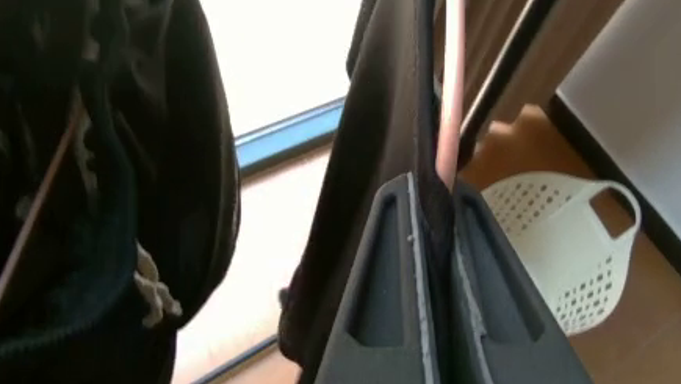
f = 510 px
From the lens, the point at 573,74 is about 1.63m away.
In this image, the depth of the point at 564,146 is roughly 1.73m.
By my estimate, the point at 677,146 is 1.38m from the camera.
The camera sees the point at 630,311 at a depth of 1.42m.
Measured from the camera, the point at 565,137 is 1.74m away.
The depth of the point at 673,361 is 1.35m.
The estimated depth of the point at 644,108 from the camera is 1.44m.
